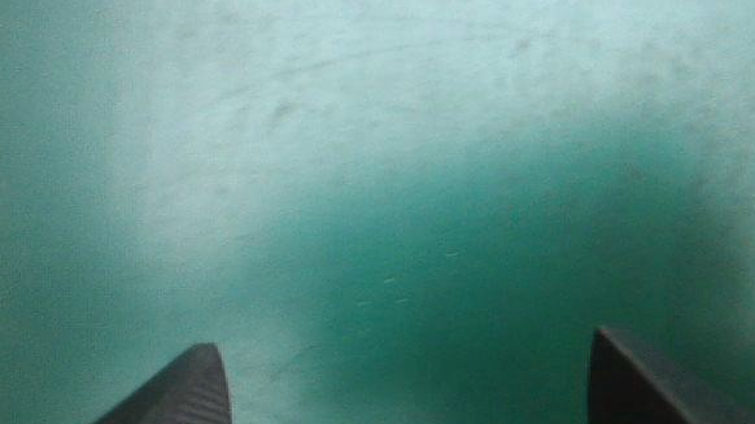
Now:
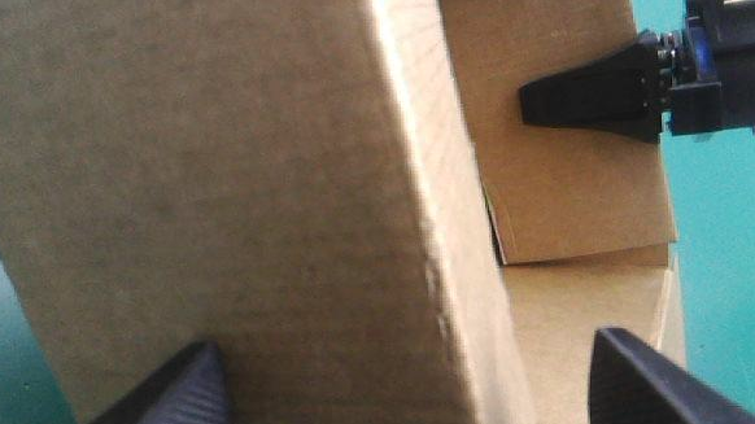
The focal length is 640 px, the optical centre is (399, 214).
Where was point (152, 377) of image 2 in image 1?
on the gripper
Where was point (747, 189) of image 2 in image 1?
out of view
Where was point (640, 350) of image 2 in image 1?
on the gripper
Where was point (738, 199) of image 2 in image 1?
out of view
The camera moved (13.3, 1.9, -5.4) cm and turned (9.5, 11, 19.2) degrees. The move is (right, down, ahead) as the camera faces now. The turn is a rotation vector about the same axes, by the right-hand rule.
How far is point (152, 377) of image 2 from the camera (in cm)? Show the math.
In image 1: it moves with the camera, so can't triangulate
Depth by eye: about 10.1 cm
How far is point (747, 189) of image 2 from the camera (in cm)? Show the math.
In image 1: out of view, so can't triangulate
Depth by eye: about 71.9 cm
